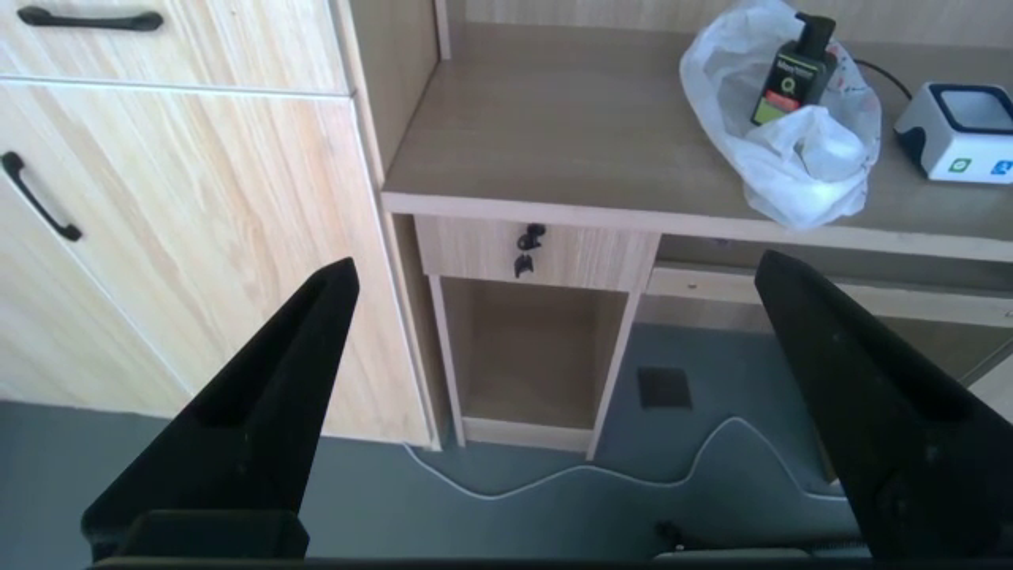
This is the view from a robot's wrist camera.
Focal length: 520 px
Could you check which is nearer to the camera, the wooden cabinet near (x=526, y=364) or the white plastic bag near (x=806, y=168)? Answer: the white plastic bag
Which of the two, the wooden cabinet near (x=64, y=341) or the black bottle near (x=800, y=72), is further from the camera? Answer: the wooden cabinet
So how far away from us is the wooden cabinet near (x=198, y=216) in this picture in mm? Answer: approximately 582 mm
